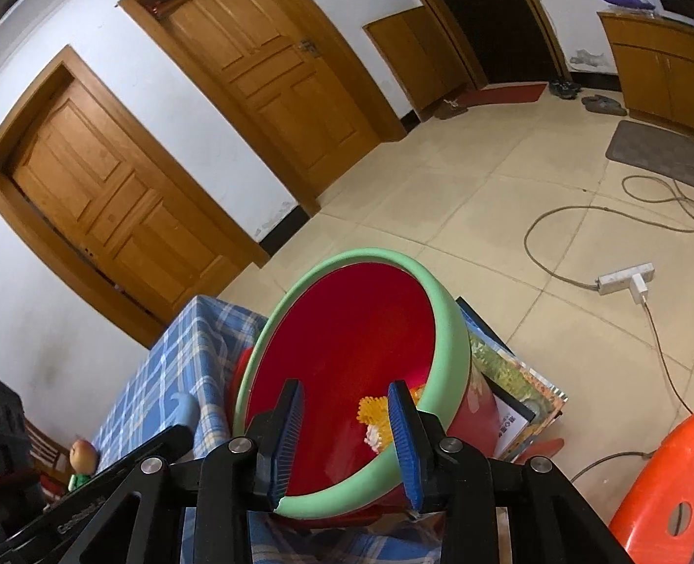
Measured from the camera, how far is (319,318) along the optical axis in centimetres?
35.2

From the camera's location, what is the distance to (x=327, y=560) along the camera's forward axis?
0.196 metres

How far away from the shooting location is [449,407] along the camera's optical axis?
159mm

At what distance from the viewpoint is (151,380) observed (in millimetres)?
389

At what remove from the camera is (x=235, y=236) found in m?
1.715

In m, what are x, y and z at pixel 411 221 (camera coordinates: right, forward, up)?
(0.279, 1.276, 0.266)

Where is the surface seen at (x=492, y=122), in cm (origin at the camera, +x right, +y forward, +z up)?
(87.2, 150.8, 99.4)

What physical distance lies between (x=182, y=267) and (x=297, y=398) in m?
2.028

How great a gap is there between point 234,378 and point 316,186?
1910 millimetres

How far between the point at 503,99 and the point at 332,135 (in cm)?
127.6

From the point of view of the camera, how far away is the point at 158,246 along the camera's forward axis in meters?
1.690

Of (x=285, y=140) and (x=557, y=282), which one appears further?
(x=285, y=140)

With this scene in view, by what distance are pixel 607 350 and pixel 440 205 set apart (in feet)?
2.976

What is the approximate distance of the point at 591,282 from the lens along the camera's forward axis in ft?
2.026

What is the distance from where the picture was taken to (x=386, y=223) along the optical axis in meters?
1.375

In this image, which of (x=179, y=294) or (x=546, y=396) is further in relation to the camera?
(x=179, y=294)

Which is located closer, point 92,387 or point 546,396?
point 546,396

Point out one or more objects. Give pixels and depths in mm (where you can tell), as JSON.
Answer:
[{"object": "small doll", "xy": [83, 459]}, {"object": "power strip", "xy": [623, 281]}, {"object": "orange plastic stool", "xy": [682, 494]}, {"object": "blue plaid cloth", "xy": [183, 352], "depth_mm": 372}]
